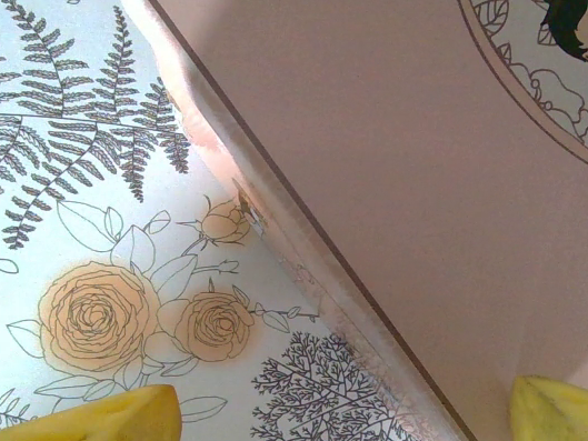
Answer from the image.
In this picture, the pink box at <419, 144> is left of the gripper or right? Right, judging by the image.
What's the range from the camera to the pink box at <419, 144>? 9.5 cm or so.
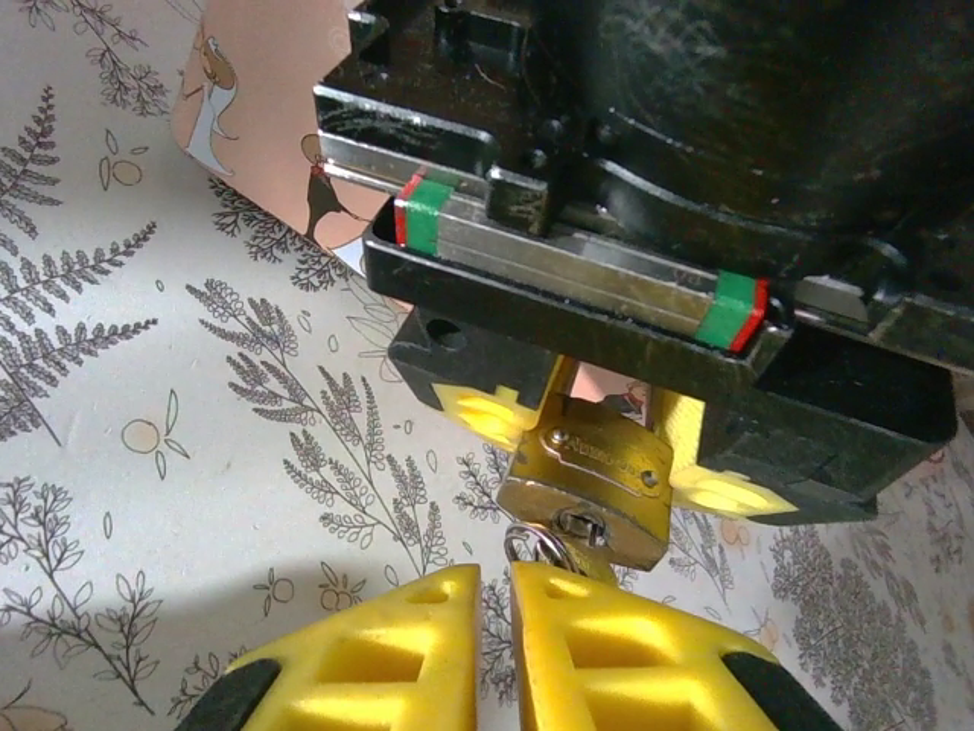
In this picture, the padlock at <594, 465> is left of the gripper or right? Right, judging by the image.
What's the range from the camera to the padlock at <594, 465>? 10.1 cm or so.
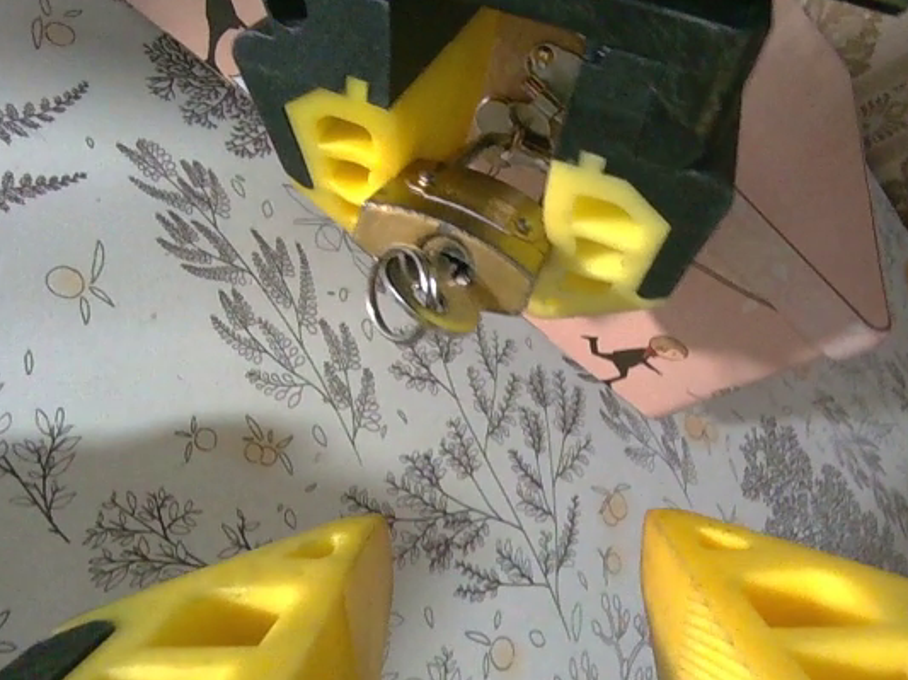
In this picture, the pink cardboard box at <794, 172> is left of the gripper or right? Right, judging by the image.
What's the range from the camera to the pink cardboard box at <794, 172>? 20.9 cm or so.
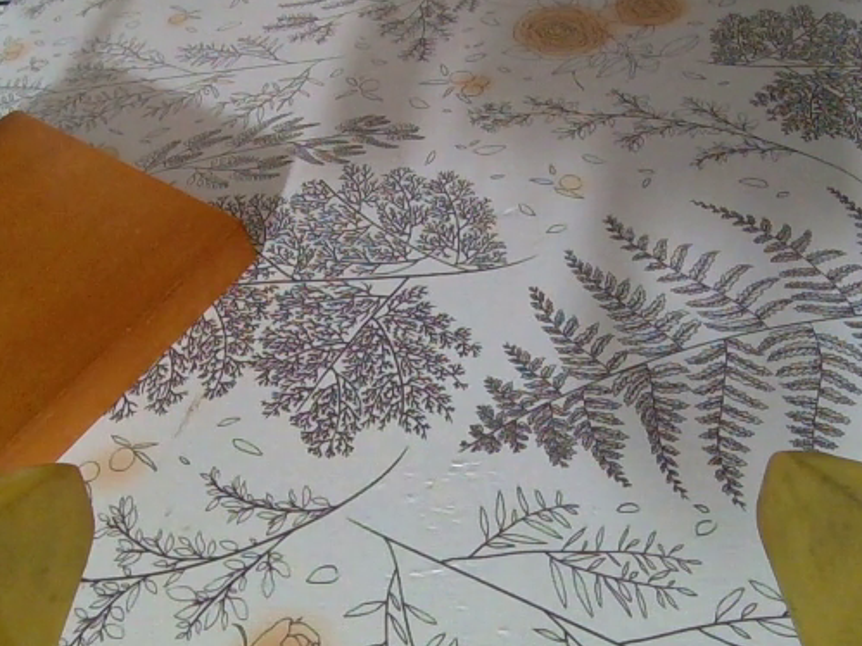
In this picture, the flat orange wooden block at <7, 297> is left of the gripper or right? Left, judging by the image.
What's the range from the camera to the flat orange wooden block at <7, 297>? 19.4 cm or so.
